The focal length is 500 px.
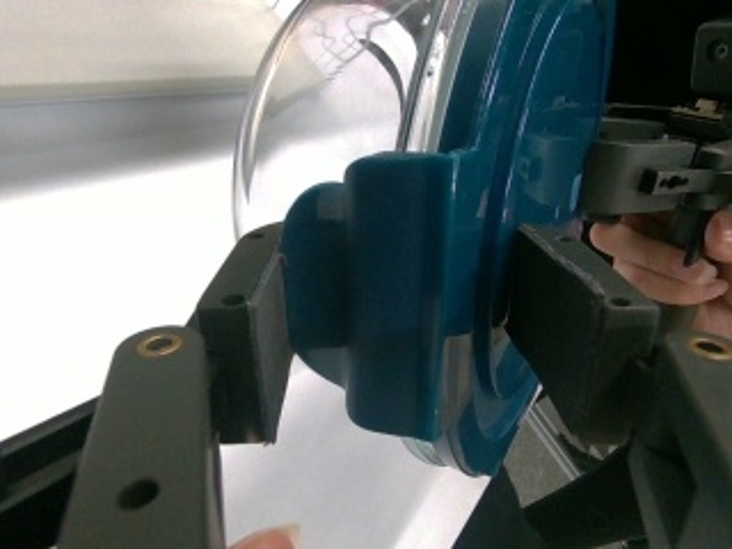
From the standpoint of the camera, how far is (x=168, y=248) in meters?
0.248

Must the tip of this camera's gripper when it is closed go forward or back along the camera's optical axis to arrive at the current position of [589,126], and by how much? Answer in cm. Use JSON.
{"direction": "forward", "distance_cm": 5.8}

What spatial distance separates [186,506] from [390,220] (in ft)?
0.193

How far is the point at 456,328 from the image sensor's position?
10.2 centimetres

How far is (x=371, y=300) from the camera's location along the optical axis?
9.9 cm

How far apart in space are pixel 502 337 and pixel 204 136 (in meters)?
0.245

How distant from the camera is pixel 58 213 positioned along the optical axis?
0.223m

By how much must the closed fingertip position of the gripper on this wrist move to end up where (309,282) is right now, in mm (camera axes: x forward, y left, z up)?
(1, 18, -6)

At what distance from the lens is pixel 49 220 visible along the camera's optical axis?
0.219 metres

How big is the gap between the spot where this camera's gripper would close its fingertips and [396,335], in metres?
0.018

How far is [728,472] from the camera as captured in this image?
5.3 cm

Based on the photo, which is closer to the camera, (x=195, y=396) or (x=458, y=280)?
(x=195, y=396)

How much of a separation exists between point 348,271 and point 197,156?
0.737 ft

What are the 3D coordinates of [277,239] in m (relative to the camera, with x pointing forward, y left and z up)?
(0.107, 0.019, 0.008)

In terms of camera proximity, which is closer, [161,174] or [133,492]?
[133,492]

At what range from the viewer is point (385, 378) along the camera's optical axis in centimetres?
10.4

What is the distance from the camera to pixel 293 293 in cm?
11.0

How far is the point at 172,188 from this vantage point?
0.269 m

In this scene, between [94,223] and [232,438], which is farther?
[94,223]

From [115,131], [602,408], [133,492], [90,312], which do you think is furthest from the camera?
[115,131]

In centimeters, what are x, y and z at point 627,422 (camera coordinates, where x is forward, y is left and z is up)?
(8.3, -4.4, -2.5)

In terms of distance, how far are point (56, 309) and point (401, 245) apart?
0.171 meters

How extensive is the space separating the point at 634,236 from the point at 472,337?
0.162 metres

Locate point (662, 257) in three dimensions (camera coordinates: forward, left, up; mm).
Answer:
(224, -135, 8)

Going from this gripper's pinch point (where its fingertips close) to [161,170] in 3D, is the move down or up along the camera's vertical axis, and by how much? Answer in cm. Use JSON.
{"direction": "up", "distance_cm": 5.2}

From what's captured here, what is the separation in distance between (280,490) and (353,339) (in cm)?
14.2

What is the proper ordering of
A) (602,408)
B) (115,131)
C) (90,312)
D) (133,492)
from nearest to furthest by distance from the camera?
1. (133,492)
2. (602,408)
3. (90,312)
4. (115,131)
